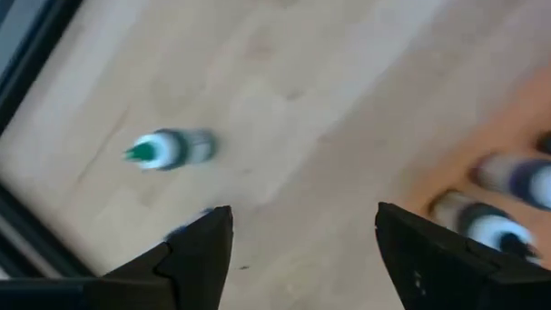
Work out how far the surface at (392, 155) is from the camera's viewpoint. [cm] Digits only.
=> 28.3
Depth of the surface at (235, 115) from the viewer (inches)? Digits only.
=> 12.1
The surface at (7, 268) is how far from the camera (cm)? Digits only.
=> 36.4
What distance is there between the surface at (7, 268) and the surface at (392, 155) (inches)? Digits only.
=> 18.9
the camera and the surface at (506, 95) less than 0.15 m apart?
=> no
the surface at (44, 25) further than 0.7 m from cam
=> no
